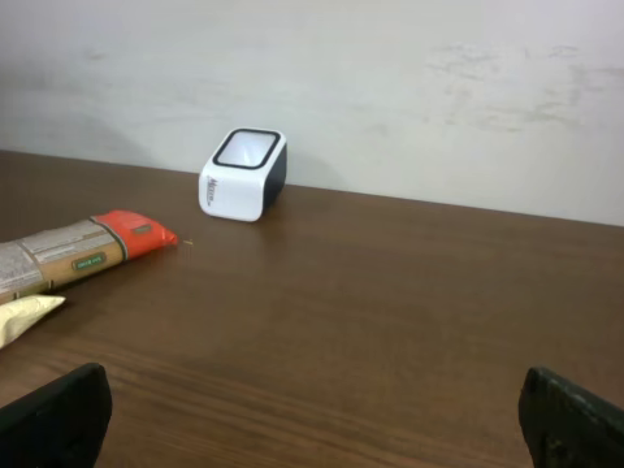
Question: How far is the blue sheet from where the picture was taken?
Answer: I'd need a view that shows the blue sheet, and this one doesn't.

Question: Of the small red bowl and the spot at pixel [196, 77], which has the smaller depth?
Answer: I don't see a small red bowl.

